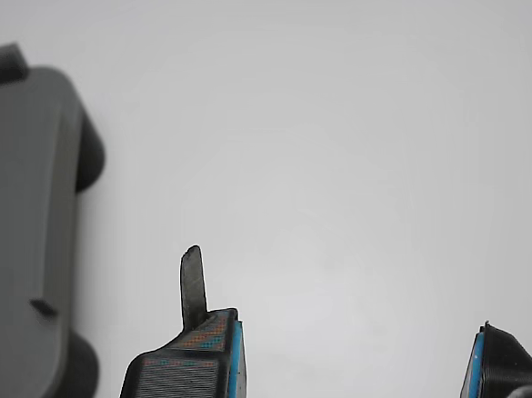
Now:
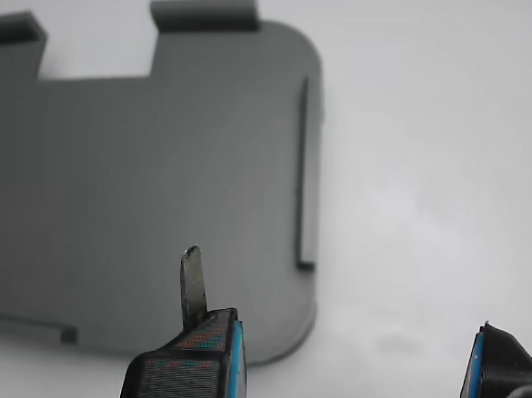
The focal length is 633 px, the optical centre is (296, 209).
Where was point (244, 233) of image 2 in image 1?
out of view
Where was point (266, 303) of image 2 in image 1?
[16, 349]
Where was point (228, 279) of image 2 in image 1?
out of view
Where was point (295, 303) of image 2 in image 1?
[41, 349]
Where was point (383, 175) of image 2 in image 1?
[167, 220]
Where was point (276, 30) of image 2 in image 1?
[42, 76]
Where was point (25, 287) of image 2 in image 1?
out of view
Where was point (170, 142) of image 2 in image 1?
out of view
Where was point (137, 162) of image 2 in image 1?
out of view
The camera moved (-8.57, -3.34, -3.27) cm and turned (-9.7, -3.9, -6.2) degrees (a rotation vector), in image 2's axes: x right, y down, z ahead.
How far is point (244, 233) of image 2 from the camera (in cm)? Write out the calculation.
Same point in image 1: out of view, so can't triangulate
Depth ≈ 27.1 cm
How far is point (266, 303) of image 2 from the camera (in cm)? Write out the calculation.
Same point in image 1: (16, 349)
Lens distortion: too large to triangulate
Depth ≈ 26.2 cm
